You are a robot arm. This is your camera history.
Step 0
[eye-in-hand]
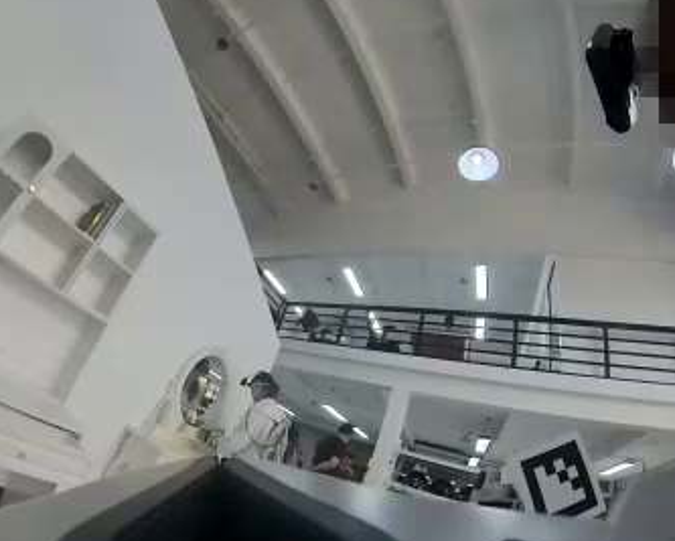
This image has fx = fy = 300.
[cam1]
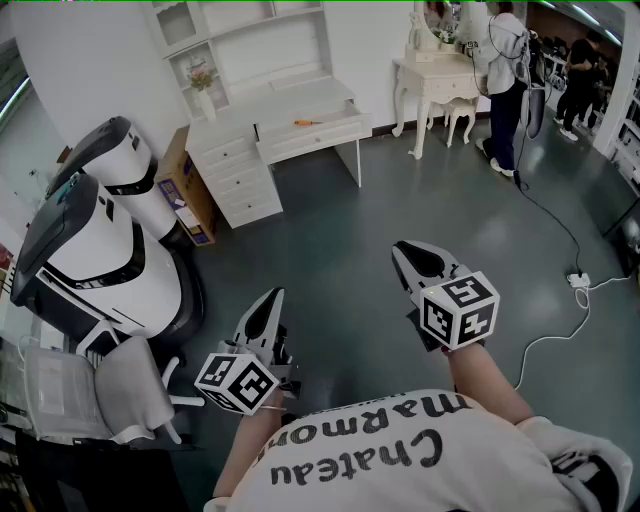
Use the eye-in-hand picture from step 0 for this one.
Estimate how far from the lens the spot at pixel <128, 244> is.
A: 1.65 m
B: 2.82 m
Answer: A: 1.65 m
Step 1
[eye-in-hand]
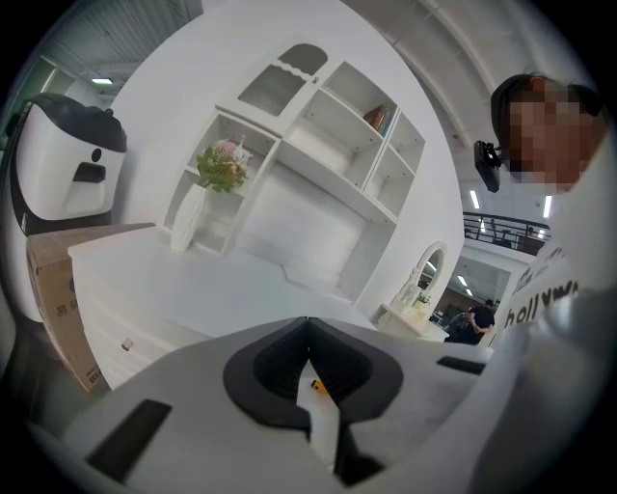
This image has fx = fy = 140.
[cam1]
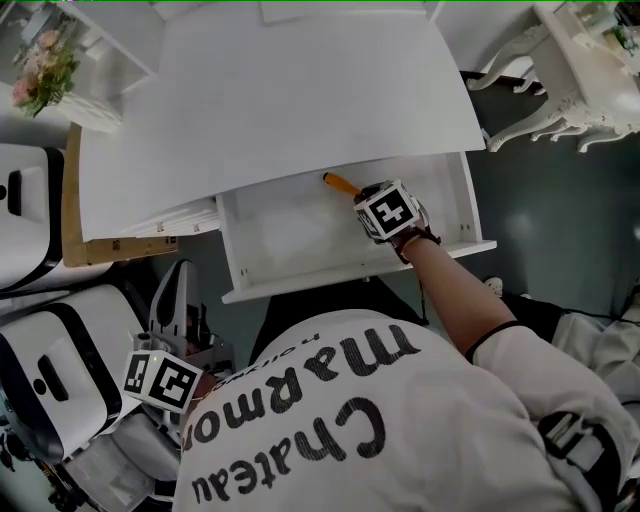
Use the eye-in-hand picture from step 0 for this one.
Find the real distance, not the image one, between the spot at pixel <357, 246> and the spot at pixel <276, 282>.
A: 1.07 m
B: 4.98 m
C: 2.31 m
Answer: C: 2.31 m
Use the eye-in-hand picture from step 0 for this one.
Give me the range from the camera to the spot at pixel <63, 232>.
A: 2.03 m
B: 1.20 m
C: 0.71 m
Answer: B: 1.20 m
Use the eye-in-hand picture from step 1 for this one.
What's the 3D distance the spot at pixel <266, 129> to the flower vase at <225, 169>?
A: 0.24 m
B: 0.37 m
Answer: A: 0.24 m
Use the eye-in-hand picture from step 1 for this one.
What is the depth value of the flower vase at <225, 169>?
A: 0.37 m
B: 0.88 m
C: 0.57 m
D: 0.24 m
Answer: A: 0.37 m
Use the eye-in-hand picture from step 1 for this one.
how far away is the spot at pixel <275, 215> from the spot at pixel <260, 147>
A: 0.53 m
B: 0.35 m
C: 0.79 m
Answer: B: 0.35 m
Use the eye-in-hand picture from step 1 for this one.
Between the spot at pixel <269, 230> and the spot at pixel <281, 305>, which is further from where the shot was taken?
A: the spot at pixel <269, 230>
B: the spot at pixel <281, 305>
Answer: A: the spot at pixel <269, 230>
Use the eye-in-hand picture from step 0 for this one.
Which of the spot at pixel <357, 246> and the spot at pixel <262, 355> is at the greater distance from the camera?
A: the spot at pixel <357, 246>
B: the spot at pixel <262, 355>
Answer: A: the spot at pixel <357, 246>
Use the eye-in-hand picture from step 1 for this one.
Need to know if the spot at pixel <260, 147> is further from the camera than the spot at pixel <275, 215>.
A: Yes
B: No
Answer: B: No
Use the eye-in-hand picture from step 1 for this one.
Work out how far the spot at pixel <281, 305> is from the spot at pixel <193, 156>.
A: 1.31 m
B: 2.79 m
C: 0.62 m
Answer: C: 0.62 m
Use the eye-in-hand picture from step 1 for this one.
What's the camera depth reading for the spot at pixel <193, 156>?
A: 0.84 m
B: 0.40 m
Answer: B: 0.40 m
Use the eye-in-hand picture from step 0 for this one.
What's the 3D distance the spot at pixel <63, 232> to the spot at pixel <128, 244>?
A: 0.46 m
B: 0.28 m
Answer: A: 0.46 m
